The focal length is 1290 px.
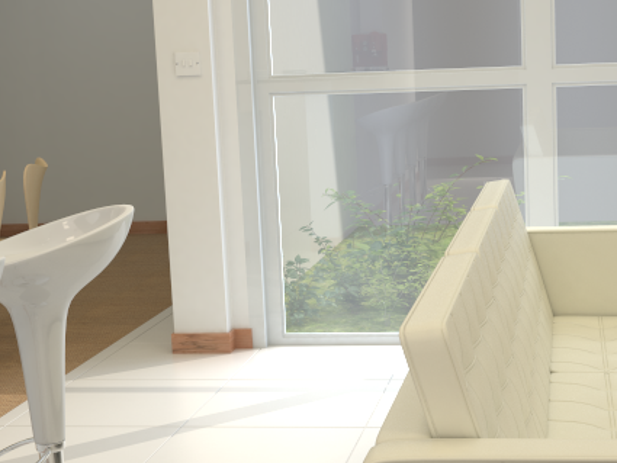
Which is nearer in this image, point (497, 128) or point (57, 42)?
point (497, 128)

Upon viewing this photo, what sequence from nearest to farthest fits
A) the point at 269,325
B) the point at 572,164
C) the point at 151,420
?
the point at 151,420 → the point at 572,164 → the point at 269,325

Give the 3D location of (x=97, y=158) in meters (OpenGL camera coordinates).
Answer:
(-1.68, 0.58, -10.47)

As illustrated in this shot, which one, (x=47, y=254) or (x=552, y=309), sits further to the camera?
(x=552, y=309)

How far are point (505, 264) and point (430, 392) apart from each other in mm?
1313

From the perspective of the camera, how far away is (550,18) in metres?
5.68

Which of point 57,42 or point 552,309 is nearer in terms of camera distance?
point 552,309

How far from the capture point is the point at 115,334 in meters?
6.62

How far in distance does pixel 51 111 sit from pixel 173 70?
482 centimetres

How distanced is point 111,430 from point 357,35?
215 centimetres

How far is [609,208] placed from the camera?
5754 mm

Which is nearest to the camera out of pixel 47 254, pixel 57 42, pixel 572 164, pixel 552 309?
pixel 47 254

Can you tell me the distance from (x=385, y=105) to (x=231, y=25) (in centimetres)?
79

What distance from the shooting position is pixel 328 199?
6005 millimetres

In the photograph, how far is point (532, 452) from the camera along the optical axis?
1943 mm

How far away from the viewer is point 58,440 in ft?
10.3

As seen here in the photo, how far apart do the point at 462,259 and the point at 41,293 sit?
39.0 inches

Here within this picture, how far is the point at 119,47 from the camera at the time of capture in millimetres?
10308

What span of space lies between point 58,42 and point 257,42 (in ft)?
15.8

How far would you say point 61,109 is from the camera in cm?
1047

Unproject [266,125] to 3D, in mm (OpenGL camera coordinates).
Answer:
(-193, 492, -6004)

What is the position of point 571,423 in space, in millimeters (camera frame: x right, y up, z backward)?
(640, -467, -3091)

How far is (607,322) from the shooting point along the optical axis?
424 centimetres
